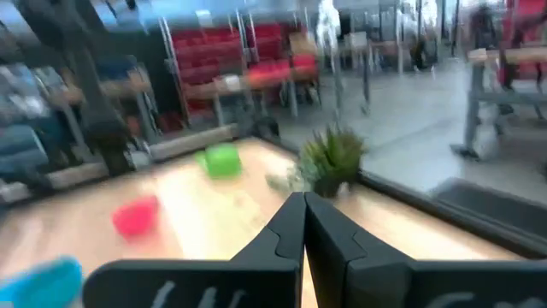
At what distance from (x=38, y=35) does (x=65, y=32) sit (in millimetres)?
31

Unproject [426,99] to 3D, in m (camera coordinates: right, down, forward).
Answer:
(2.290, -0.837, 4.130)

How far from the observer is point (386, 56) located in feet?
17.129

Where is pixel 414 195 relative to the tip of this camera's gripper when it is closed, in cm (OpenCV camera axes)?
(18.7, 3.8, 28.1)

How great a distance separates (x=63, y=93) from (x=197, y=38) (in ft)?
7.530

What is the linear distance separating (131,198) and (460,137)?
9.956 feet

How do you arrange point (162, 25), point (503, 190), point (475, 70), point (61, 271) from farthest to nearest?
point (162, 25) > point (475, 70) > point (503, 190) > point (61, 271)

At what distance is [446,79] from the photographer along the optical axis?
519.6cm

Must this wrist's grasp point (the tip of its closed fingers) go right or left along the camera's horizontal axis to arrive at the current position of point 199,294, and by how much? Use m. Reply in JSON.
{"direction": "left", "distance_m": 0.020}

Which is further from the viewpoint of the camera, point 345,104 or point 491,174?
point 345,104

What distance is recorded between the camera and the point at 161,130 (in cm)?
410.2

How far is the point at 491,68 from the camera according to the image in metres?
2.133

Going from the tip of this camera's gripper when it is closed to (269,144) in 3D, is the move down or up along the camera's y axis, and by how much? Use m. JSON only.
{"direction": "up", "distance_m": 0.048}

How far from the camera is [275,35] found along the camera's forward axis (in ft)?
14.960

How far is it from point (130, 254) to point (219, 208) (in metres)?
0.145

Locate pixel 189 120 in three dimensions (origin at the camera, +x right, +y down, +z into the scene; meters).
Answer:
(-1.302, -0.534, 4.205)

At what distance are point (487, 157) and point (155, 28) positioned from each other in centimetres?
419.6

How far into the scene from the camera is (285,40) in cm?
457.5

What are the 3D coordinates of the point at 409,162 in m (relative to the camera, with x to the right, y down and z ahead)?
(1.160, 0.066, 2.363)

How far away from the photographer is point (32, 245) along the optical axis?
16.98 inches

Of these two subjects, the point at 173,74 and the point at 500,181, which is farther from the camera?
the point at 173,74

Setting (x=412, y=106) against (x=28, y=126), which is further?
(x=412, y=106)

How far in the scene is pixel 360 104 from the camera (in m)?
4.387

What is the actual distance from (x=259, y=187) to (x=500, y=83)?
254.6cm

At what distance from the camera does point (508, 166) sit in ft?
6.780

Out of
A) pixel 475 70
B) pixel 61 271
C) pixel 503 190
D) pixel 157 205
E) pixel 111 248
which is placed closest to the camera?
pixel 61 271

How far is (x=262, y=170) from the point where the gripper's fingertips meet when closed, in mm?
477
